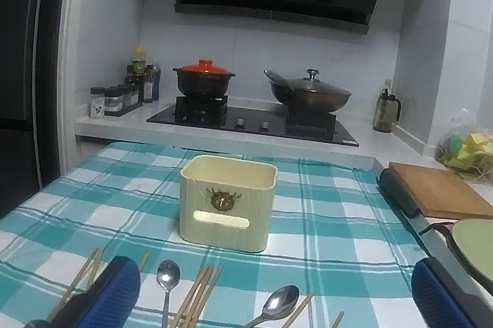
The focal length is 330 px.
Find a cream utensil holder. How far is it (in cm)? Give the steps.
Location: (227, 195)
Endpoints: (179, 196), (272, 210)
Apparent size = √((272 - 179)² + (210 - 196)²) = 94 px
True size ≈ 15.7 cm
Depth = focal length · true size / apparent size = 330 · 15.7 / 94 = 55.1 cm
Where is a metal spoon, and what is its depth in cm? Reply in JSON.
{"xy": [280, 304], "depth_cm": 42.0}
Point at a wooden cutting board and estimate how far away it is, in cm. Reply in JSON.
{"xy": [442, 195], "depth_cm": 70.3}
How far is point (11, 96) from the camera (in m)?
0.910
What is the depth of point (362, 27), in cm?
137.5
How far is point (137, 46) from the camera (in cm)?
144.2
